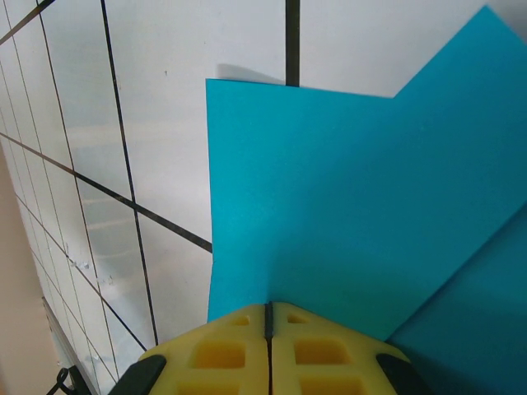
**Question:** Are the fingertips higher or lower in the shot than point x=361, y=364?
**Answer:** The fingertips are higher in the shot.

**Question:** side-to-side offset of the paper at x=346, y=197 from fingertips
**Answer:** Something like 0.6 inches right.

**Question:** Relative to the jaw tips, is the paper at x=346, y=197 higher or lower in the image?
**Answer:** The paper at x=346, y=197 is higher in the image.

